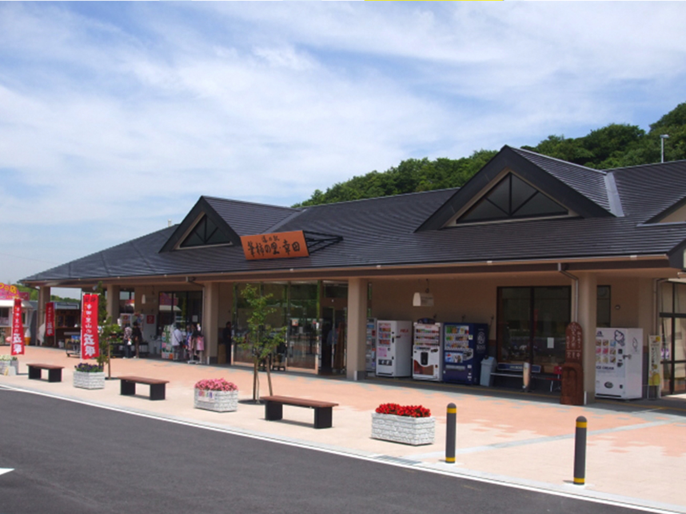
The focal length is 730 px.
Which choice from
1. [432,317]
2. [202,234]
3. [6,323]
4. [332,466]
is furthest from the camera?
[6,323]

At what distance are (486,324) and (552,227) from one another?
13.7 ft

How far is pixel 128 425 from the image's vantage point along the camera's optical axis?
42.1 feet

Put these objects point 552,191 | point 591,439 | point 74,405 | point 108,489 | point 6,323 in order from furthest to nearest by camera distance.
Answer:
1. point 6,323
2. point 552,191
3. point 74,405
4. point 591,439
5. point 108,489

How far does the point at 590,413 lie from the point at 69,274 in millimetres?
27451

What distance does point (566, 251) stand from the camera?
16641 mm

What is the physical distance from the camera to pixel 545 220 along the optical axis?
19.4 m

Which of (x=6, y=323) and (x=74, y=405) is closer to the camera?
(x=74, y=405)

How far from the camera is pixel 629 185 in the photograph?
2034 centimetres

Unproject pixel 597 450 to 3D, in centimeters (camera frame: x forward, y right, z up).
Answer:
(1150, 402, -307)

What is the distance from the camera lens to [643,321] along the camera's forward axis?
1858cm

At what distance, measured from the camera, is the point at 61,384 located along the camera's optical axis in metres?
19.9

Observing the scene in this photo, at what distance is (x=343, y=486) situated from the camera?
8547 mm

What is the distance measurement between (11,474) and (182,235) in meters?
23.5

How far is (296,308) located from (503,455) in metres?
14.8

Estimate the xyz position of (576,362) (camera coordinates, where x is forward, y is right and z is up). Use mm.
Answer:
(17000, 5462, -2467)

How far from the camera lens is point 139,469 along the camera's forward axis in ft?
29.9

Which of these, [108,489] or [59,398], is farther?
[59,398]

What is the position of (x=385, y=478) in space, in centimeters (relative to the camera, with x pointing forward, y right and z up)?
(909, 53, -278)

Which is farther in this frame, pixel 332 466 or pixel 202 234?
pixel 202 234

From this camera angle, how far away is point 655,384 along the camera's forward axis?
729 inches

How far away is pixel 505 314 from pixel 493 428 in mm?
8277

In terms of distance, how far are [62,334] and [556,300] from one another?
90.5 feet
